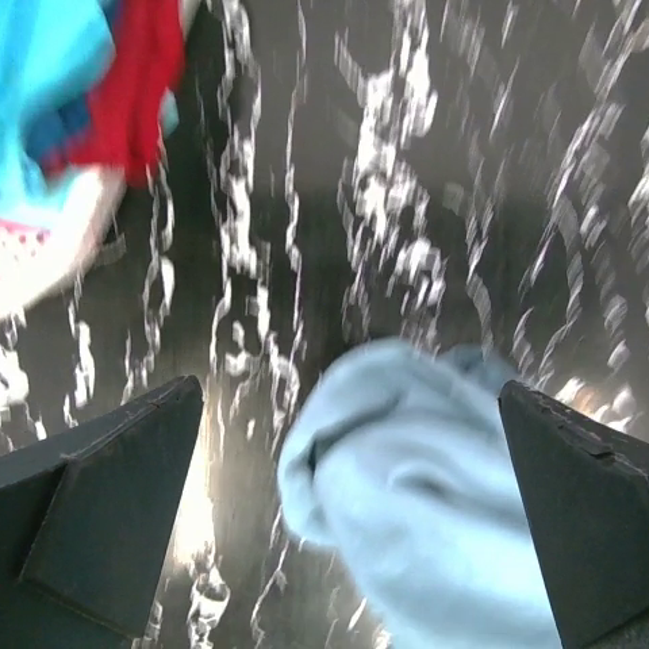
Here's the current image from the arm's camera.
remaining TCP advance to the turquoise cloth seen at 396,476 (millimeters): 48
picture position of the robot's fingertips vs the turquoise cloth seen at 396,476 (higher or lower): higher
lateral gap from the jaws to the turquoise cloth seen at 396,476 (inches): 0.9 right
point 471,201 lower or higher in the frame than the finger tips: higher
